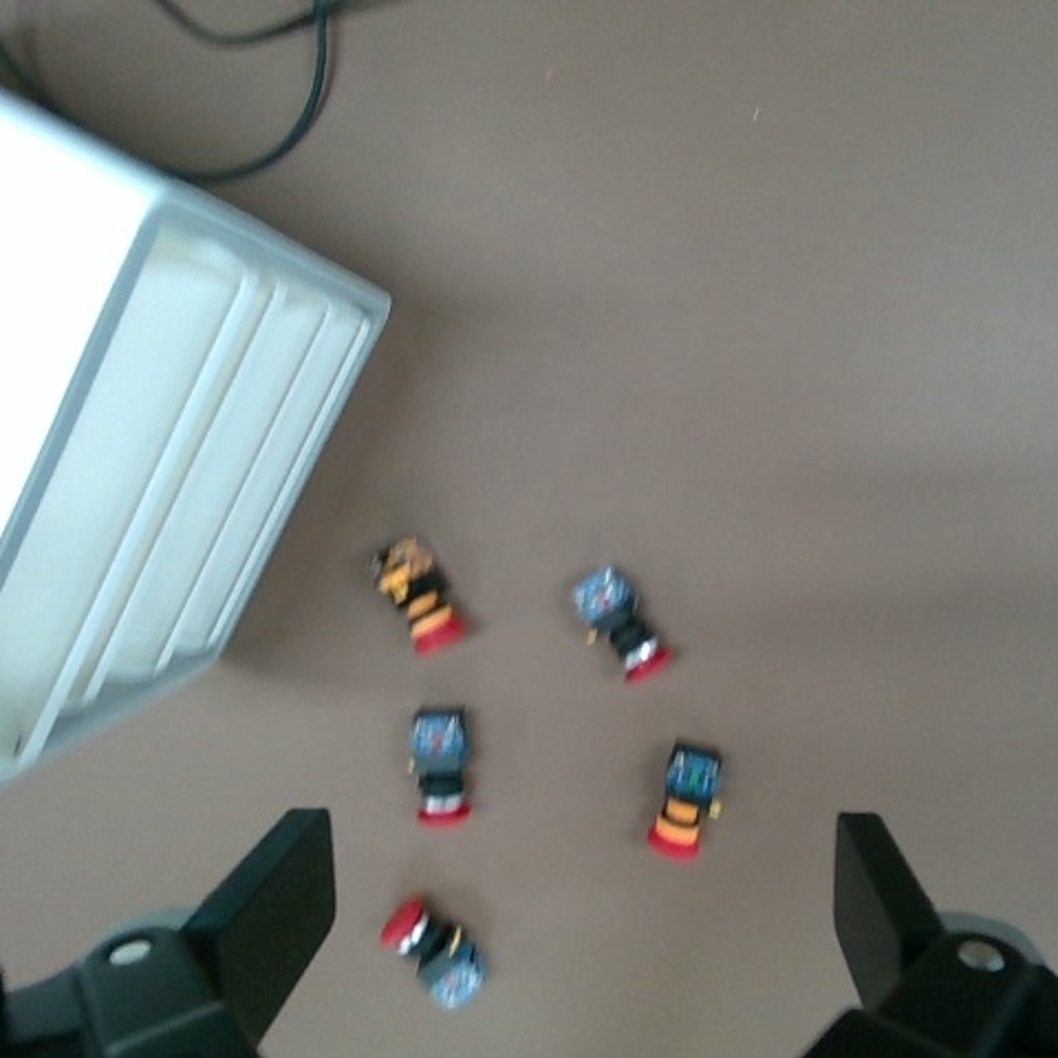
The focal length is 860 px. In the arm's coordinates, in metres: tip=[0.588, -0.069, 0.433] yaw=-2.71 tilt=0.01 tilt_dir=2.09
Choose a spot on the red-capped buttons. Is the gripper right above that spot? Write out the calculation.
Red-capped buttons: pixel (686, 796)
Where the gripper would land: (623, 569)
Offset right in the picture: about 0.040 m
Offset up in the picture: about -0.155 m
Picture right, in the arm's axes = (cos(yaw), sin(yaw)) = (cos(-2.71), sin(-2.71)) = (-0.908, -0.418)
Picture up, in the arm's axes = (-sin(yaw), cos(yaw)) = (0.418, -0.908)
Move = offset right * picture right + offset up * picture up = 0.040 * (-0.908, -0.418) + (-0.155) * (0.418, -0.908) = (-0.101, 0.124) m
Goal = tip + move = (0.588, -0.069) + (-0.101, 0.124) = (0.487, 0.055) m
Distance to move = sqrt((-0.101)^2 + 0.124^2) = 0.160 m
Lined up (within 0.02 m)? 0.160 >= 0.02, so no
